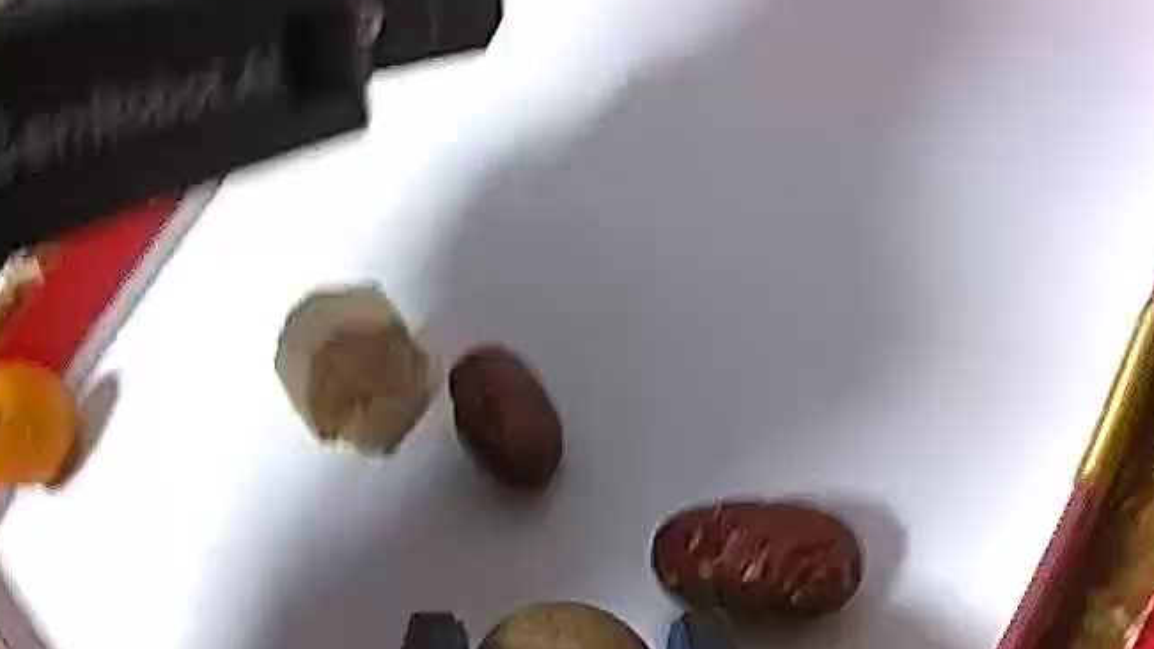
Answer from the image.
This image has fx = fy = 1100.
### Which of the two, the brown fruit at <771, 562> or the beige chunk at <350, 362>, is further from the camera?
The beige chunk is more distant.

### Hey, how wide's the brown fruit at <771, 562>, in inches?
Looks like 0.6 in.

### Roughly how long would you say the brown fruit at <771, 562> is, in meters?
It's about 0.029 m long.

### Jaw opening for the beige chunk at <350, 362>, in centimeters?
2.5 cm wide.

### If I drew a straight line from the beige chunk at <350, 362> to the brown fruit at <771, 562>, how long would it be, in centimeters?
It's about 8.7 cm.

